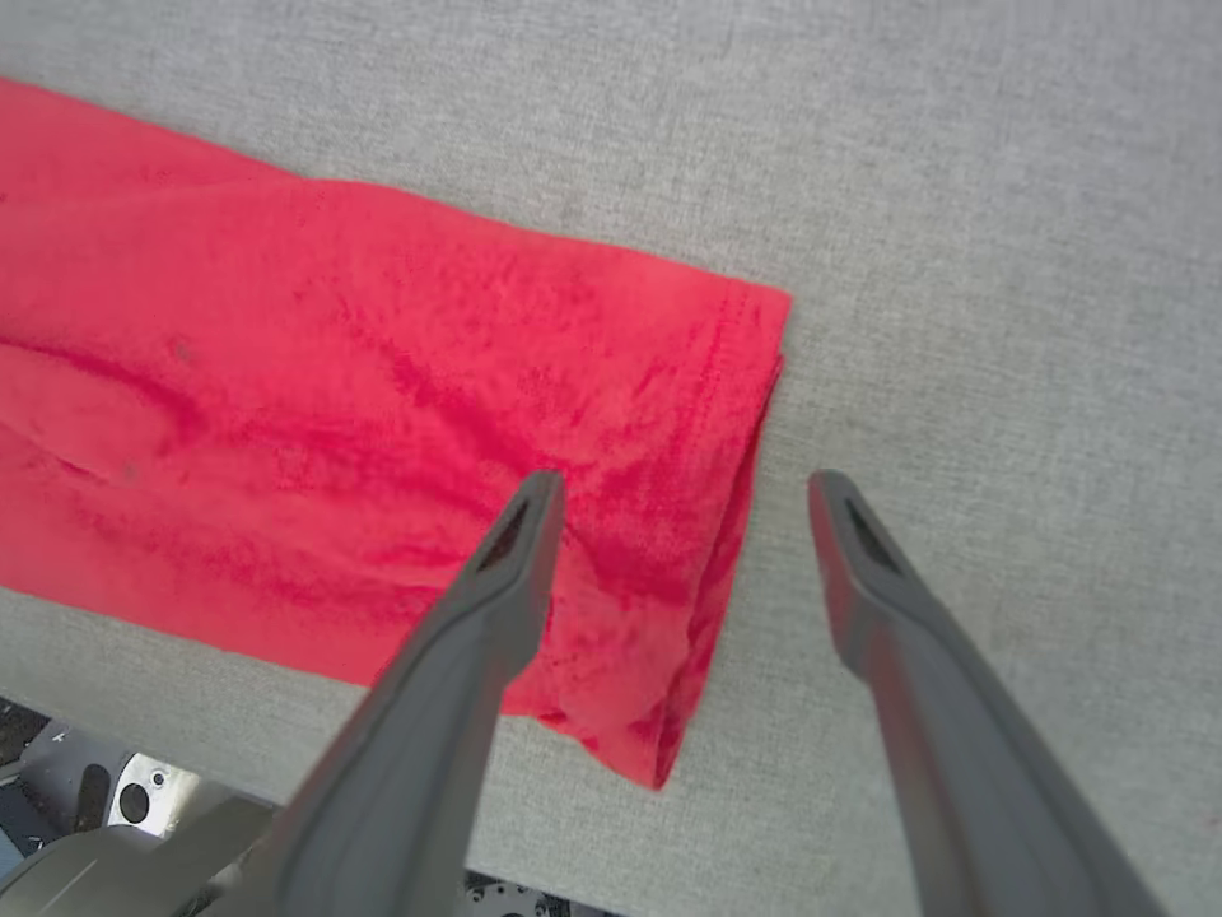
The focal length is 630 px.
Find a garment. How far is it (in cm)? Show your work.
Pixel: (280, 361)
Endpoints: (208, 642), (335, 181)
Apparent size = √((335 - 208)² + (642 - 181)²) = 478 px
True size ≈ 13.7 cm
Distance from the camera = focal length × true size / apparent size = 630 × 13.7 / 478 = 18.1 cm
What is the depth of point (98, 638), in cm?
20.2
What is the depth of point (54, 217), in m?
0.17
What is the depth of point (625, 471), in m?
0.17
